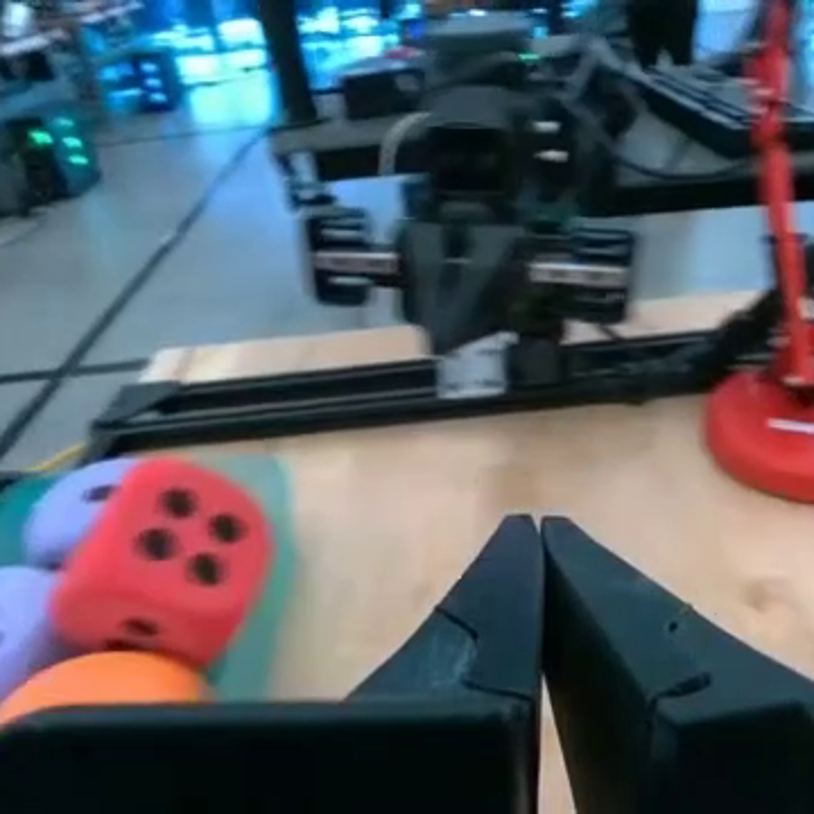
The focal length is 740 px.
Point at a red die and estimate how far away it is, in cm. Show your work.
Pixel: (161, 579)
Opposite edges: (120, 647), (228, 479)
Apparent size = sqrt((228 - 120)**2 + (647 - 479)**2) = 200 px
True size ~ 9.1 cm
Depth = focal length * true size / apparent size = 740 * 9.1 / 200 = 33.7 cm
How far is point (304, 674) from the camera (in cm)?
41.2
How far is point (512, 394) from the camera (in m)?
0.598
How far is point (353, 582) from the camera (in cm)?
46.8
